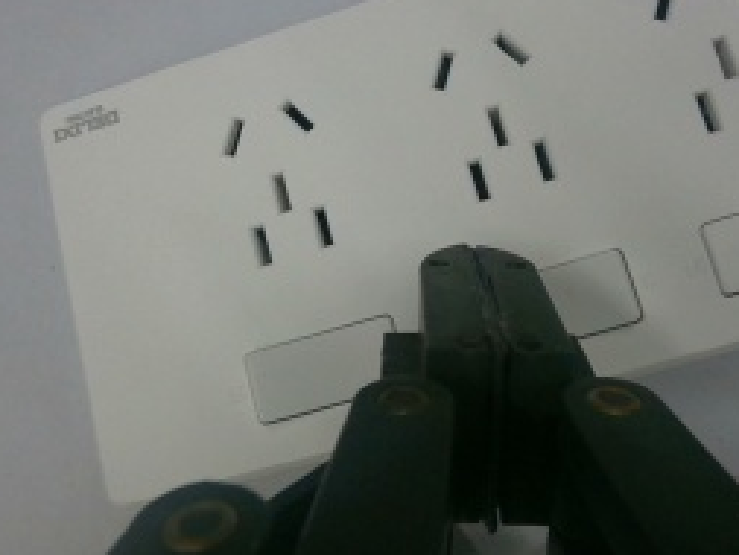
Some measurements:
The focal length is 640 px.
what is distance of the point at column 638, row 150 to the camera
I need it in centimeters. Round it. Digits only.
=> 11
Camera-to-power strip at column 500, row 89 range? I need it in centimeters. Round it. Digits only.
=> 12
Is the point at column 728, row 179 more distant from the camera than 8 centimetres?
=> yes
